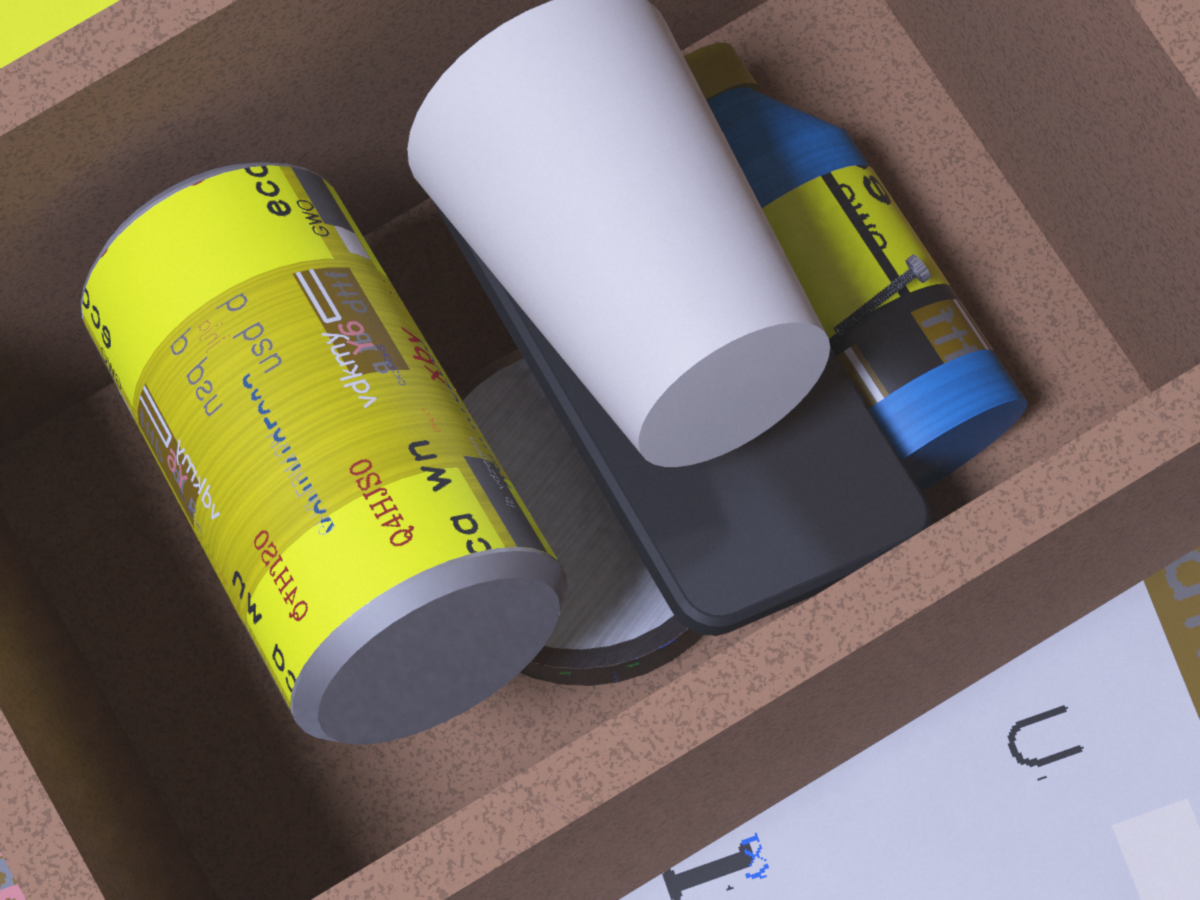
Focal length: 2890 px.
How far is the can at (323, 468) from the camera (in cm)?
64.4
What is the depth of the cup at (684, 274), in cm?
64.2
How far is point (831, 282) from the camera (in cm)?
70.6
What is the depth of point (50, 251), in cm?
67.2
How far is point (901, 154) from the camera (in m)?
0.771
